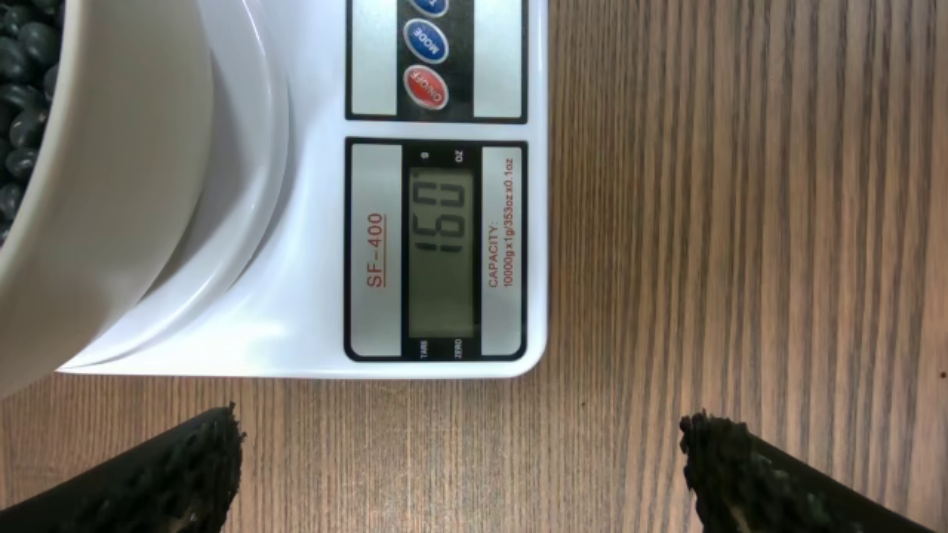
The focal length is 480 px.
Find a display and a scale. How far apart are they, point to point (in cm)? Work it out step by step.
Display: pixel (442, 228), depth ≈ 14.7 cm
Scale: pixel (357, 268), depth ≈ 14.6 cm
Gap across the image ≈ 2.8 cm
Depth gap = 14.7 − 14.6 = 0.1 cm
Distance = √(gap across the image² + depth gap²) = √(2.8² + 0.1²) = 2.8 cm
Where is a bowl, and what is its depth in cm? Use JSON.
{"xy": [113, 191], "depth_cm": 7.9}
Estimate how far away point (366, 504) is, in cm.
16.7
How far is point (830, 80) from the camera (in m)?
0.160
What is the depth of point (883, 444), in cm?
16.0
